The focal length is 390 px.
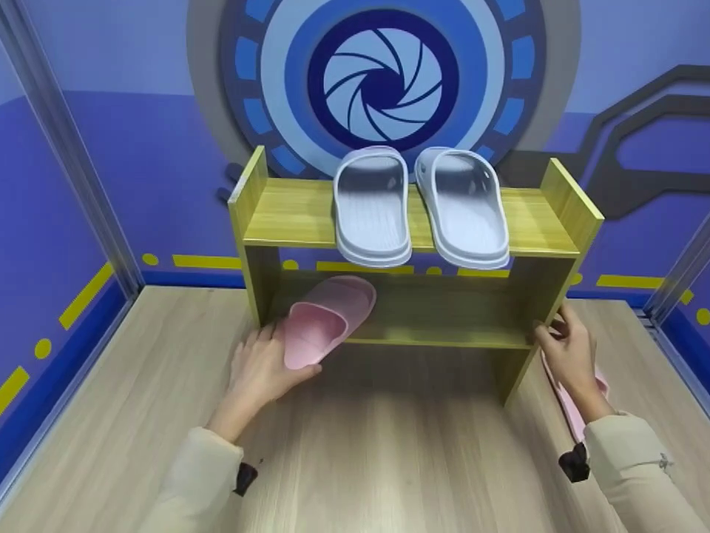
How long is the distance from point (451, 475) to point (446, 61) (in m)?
0.638

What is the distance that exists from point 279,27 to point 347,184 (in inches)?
10.31

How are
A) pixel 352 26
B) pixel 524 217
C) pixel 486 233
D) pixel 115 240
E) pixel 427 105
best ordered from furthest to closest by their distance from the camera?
1. pixel 115 240
2. pixel 427 105
3. pixel 352 26
4. pixel 524 217
5. pixel 486 233

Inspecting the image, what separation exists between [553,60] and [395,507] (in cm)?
70.3

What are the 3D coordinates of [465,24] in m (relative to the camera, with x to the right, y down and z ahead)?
(0.160, -0.352, 0.557)

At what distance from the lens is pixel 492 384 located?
719mm

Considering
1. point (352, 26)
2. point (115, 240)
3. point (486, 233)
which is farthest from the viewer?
point (115, 240)

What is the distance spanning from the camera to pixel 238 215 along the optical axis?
456mm

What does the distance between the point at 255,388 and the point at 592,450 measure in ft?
1.266

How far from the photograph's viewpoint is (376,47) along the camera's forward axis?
0.590 meters

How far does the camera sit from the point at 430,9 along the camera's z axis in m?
0.545

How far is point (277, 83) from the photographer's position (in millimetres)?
633

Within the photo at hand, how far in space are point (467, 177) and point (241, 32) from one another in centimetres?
39.9

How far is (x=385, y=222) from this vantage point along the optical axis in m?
0.466

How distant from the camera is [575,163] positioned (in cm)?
70.3

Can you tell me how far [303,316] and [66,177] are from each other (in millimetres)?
528

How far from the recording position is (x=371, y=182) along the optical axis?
548 millimetres

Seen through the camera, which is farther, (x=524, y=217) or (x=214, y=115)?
(x=214, y=115)

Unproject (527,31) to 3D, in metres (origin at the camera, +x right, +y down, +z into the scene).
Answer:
(0.252, -0.343, 0.559)

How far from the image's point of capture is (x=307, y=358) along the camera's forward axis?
53.1 centimetres

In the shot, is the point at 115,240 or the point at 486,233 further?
the point at 115,240

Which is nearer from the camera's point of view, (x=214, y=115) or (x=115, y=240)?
(x=214, y=115)

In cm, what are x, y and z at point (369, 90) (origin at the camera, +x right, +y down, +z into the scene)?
(2.4, -28.9, 63.5)
